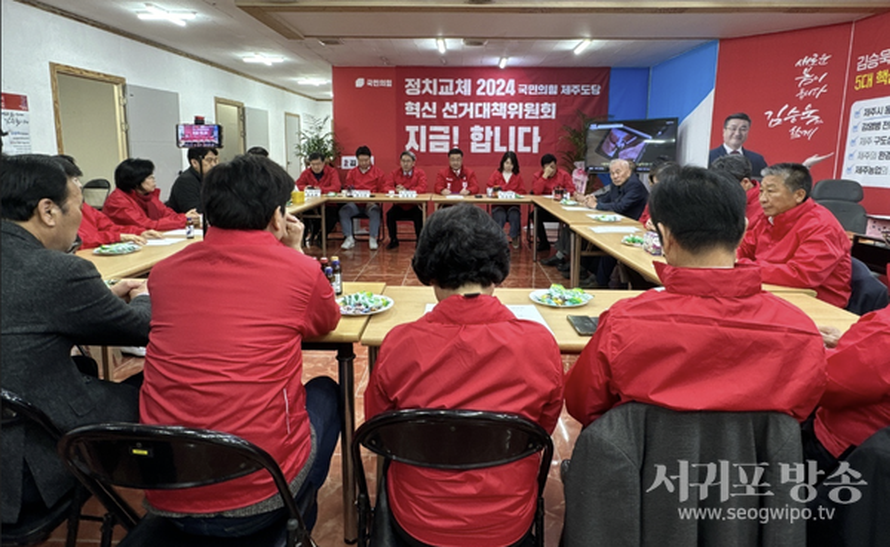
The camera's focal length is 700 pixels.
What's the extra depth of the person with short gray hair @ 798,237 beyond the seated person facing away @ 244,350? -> 4.3 ft
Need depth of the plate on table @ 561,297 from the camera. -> 8.7 ft
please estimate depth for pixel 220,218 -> 6.3 ft
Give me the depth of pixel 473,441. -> 5.3 ft
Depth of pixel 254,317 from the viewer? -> 5.9 ft
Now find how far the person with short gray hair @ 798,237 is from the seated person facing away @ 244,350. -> 8.1 ft
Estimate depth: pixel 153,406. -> 5.9 ft
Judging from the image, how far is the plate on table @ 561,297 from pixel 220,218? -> 4.3 ft
